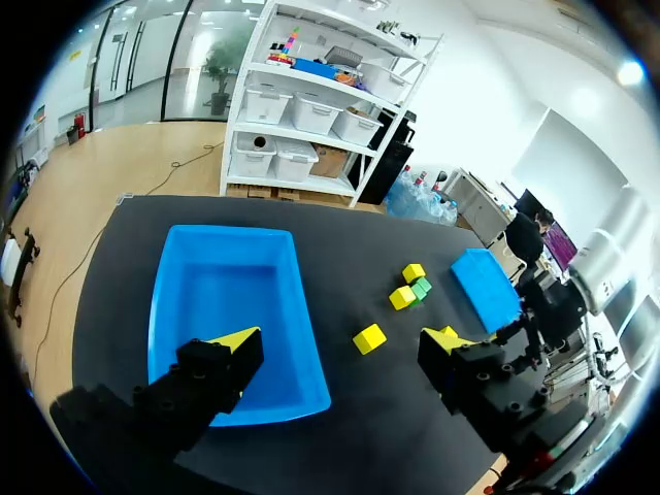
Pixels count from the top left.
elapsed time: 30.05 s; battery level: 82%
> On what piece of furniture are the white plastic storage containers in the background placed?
The white plastic storage containers are on the white shelving unit.
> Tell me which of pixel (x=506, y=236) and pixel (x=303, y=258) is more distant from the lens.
pixel (x=506, y=236)
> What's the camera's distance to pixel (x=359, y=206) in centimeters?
195.5 centimeters
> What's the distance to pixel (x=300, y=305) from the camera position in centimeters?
22.6 centimeters
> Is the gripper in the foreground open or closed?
The gripper is open.
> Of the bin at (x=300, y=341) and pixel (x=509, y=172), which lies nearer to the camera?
the bin at (x=300, y=341)
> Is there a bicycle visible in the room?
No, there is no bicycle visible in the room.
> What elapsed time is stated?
The stated elapsed time is 30.05 s.
